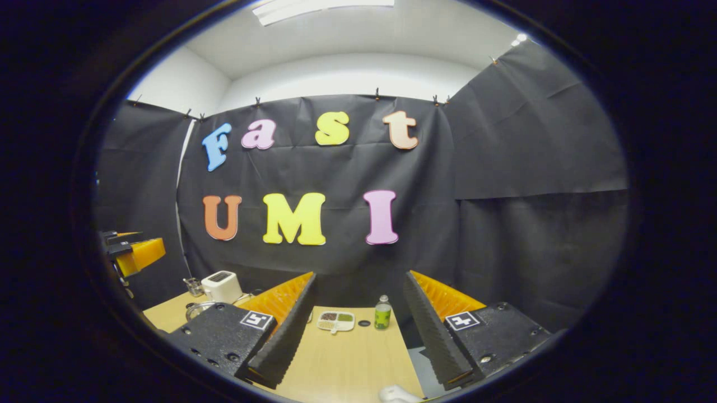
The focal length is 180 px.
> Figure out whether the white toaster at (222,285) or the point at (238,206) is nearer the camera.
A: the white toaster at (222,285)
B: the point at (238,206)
A: the white toaster at (222,285)
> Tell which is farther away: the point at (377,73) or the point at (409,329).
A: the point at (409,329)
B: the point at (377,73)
B: the point at (377,73)
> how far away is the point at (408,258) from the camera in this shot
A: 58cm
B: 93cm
B: 93cm
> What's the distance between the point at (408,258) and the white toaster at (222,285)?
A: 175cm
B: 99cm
B: 99cm
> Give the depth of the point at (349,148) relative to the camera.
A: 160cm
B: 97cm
B: 97cm
